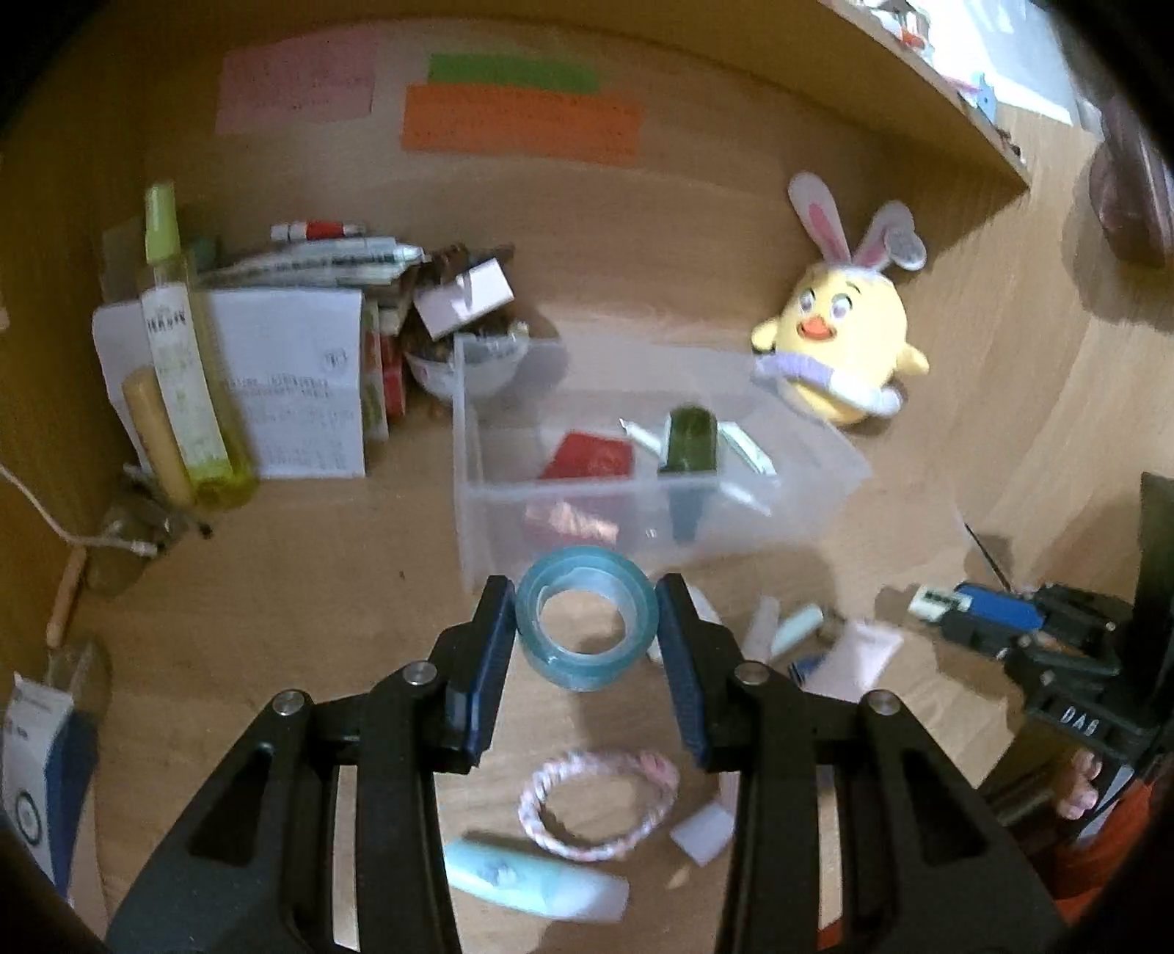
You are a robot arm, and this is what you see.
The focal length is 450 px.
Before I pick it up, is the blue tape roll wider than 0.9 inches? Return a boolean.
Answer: True
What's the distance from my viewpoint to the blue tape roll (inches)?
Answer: 4.9 inches
